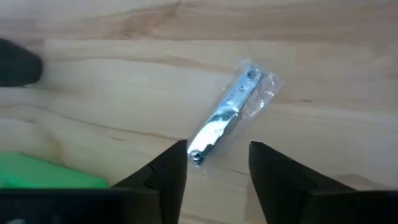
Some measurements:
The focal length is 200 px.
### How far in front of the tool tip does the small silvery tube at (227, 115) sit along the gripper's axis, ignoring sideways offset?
Around 4.2 centimeters.

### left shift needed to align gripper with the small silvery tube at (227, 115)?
No.

